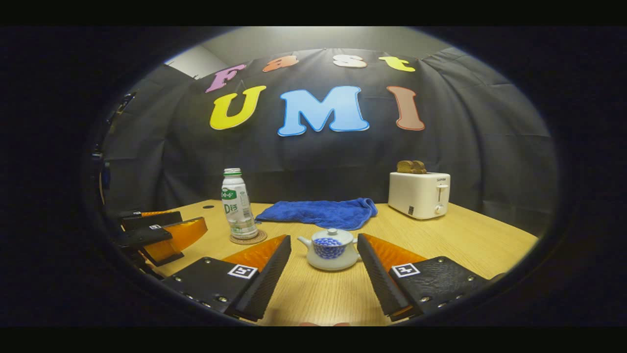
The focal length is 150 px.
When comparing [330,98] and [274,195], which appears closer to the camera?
[330,98]

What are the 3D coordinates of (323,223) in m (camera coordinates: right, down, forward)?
(0.025, 0.109, 0.393)

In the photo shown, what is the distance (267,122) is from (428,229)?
0.690m

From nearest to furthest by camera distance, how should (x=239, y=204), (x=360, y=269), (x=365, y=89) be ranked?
(x=360, y=269), (x=239, y=204), (x=365, y=89)

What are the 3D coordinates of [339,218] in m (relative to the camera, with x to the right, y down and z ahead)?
(0.071, 0.097, 0.405)

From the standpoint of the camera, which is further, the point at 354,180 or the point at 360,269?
the point at 354,180

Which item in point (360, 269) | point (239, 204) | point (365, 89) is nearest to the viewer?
point (360, 269)

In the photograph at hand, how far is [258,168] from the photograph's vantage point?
1.912ft

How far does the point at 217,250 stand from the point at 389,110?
744mm

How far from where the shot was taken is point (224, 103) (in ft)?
1.776

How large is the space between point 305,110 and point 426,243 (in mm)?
608

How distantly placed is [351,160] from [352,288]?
0.468 meters

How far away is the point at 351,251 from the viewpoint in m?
0.194

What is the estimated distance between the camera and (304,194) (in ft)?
1.889

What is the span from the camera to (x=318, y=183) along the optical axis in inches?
21.93

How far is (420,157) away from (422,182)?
25.8 centimetres

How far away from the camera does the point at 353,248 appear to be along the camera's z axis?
0.198 meters

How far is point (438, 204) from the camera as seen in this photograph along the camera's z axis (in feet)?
0.971

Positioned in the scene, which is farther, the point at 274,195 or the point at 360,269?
the point at 274,195

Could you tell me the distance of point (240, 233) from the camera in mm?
275

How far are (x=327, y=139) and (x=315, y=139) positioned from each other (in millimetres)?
45

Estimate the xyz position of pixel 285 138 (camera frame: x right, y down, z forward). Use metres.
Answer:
(-0.107, -0.214, 0.534)

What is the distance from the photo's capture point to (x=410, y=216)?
0.371m
